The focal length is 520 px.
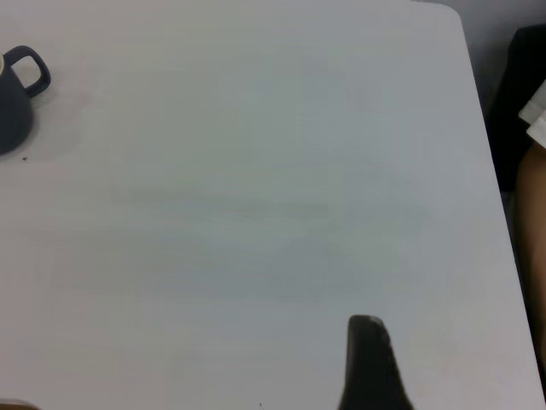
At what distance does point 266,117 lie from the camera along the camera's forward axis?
599 millimetres

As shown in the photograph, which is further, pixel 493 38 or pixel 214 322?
pixel 493 38

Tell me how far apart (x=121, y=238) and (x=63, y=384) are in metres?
0.14

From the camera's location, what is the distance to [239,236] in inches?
20.42

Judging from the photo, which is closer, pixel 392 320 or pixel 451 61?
pixel 392 320

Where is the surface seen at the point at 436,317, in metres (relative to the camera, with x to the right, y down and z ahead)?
(0.157, 0.101, 0.488)

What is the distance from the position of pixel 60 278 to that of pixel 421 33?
533 mm

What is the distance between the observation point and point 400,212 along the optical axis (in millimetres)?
546

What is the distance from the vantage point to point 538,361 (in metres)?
0.53

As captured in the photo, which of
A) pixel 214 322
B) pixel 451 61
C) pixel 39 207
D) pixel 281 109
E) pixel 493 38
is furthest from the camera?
pixel 493 38

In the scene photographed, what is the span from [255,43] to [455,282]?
14.79 inches

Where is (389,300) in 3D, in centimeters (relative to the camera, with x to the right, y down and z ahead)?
(11.5, 8.6, 49.4)

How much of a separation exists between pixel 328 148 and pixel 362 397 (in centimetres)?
50.2

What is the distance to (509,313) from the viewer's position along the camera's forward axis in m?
0.49

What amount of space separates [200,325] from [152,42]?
0.37 m

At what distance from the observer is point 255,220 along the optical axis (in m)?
0.53

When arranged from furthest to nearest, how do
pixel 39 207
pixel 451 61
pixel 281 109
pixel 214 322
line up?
pixel 451 61 > pixel 281 109 > pixel 39 207 > pixel 214 322

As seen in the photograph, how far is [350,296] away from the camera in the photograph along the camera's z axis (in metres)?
0.49

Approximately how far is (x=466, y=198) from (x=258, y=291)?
0.816 ft

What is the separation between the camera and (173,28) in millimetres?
664

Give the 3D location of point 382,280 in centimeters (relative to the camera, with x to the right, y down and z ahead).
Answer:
(11.1, 6.9, 50.4)

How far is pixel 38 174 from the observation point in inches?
21.29

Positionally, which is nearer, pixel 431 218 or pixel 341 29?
pixel 431 218
